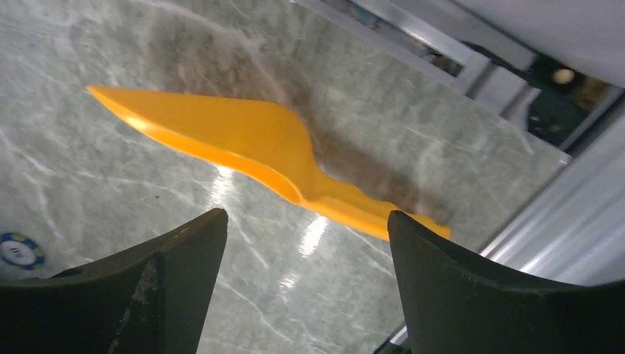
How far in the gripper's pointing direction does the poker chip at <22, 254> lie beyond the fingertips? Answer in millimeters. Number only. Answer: 42
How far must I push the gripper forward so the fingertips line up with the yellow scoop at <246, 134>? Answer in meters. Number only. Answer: 0.032
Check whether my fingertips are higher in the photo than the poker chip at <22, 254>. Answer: yes
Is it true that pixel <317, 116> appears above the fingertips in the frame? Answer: yes
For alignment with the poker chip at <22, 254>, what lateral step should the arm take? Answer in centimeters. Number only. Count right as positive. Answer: -25.1
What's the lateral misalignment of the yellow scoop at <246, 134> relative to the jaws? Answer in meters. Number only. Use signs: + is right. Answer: -0.029
